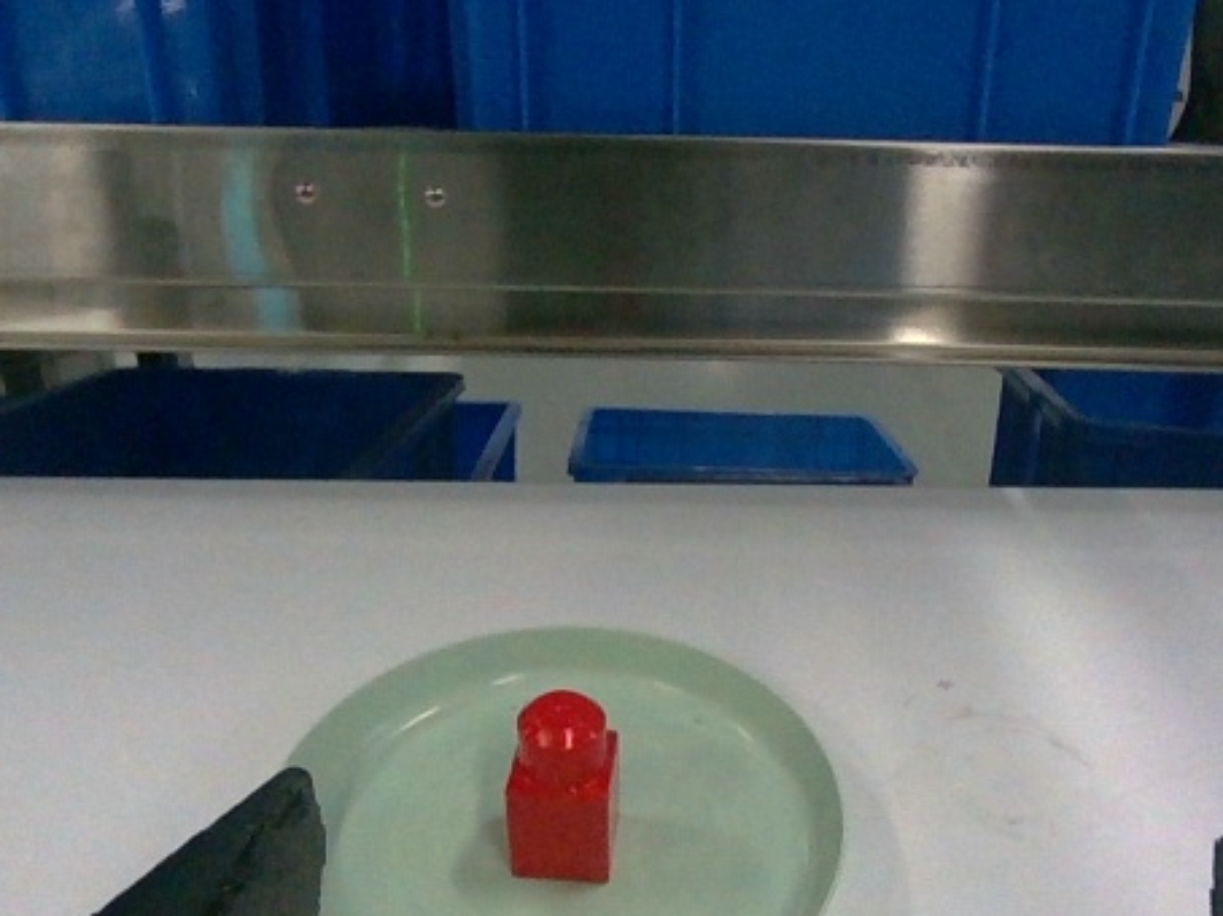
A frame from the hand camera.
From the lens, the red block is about 0.316 metres away.
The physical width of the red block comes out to 0.032 metres.
